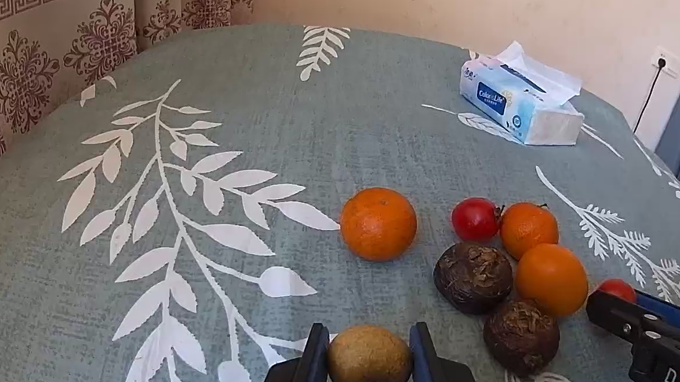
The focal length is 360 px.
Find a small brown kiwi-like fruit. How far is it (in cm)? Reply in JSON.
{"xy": [367, 360], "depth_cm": 10.2}
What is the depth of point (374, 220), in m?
0.173
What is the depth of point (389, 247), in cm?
17.6
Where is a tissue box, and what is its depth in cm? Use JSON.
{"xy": [532, 110], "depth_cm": 29.5}
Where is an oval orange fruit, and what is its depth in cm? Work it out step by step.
Position in the image: (377, 219)
Endpoints: (340, 224), (416, 224)
Size in pixels = 416 - 340 = 76 px
True size: about 3.8 cm
Depth = focal length * true size / size in pixels = 360 * 3.8 / 76 = 18.0 cm
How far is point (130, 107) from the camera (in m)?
0.261
